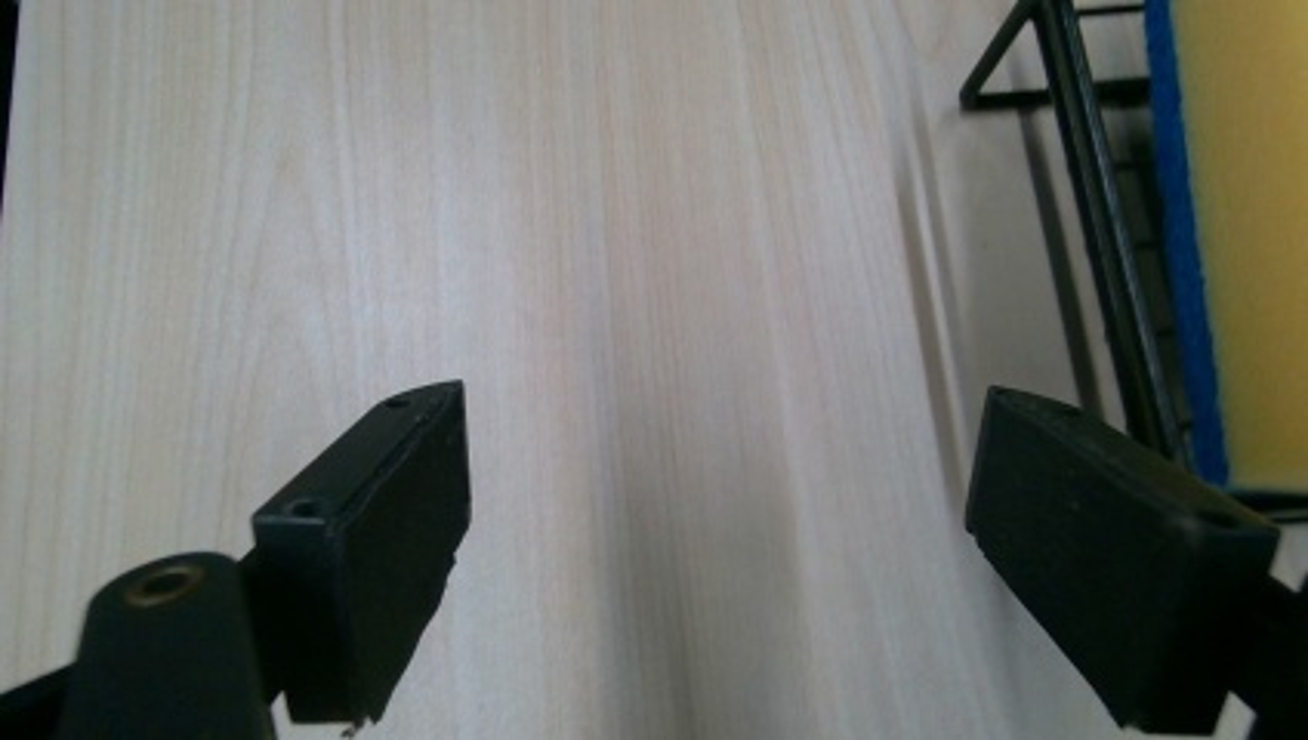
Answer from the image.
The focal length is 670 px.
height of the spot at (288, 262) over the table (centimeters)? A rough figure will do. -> 0 centimeters
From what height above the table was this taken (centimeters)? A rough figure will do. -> 16 centimeters
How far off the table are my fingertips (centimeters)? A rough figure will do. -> 4 centimeters
